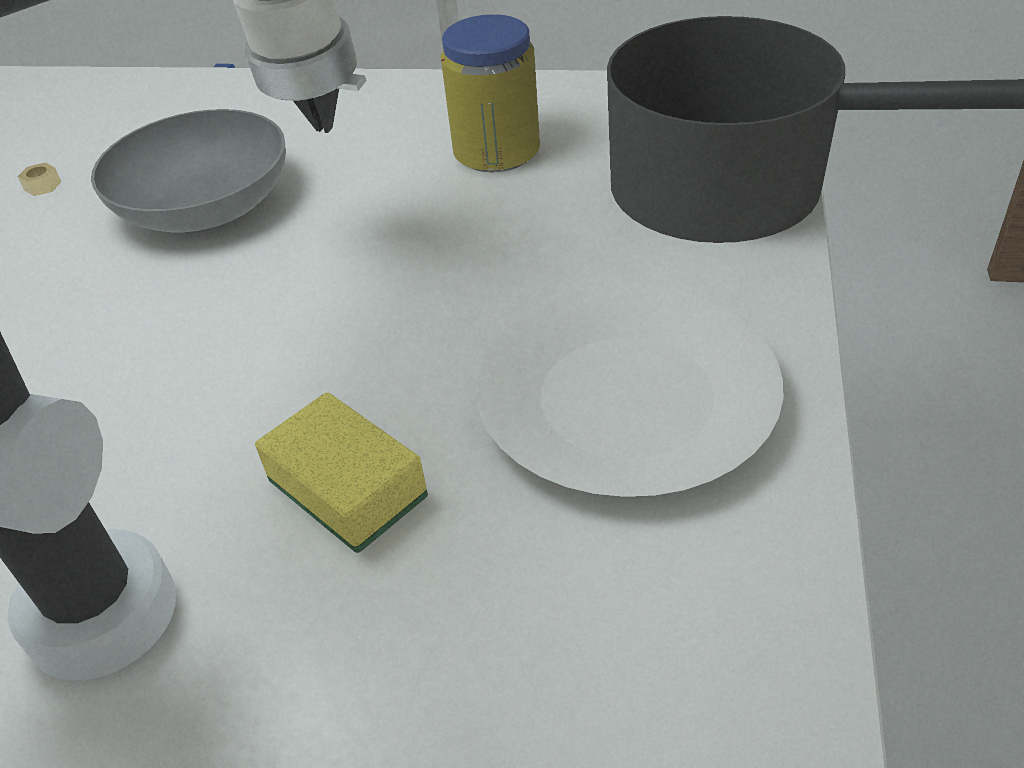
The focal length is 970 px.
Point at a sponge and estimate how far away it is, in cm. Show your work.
Location: (343, 470)
Edge pixels: (285, 420), (401, 516)
Size in pixels = sqrt((401 - 285)**2 + (516 - 420)**2) = 151 px
Real size ~ 10.6 cm
Distance = focal length * real size / size in pixels = 970 * 10.6 / 151 = 68.1 cm
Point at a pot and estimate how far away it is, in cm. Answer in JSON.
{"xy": [744, 159], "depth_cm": 77.7}
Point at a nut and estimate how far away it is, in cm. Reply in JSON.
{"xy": [39, 179], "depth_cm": 96.9}
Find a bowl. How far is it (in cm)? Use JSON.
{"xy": [191, 169], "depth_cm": 97.6}
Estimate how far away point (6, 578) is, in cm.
63.4
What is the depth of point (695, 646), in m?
0.561
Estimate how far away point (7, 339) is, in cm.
81.4
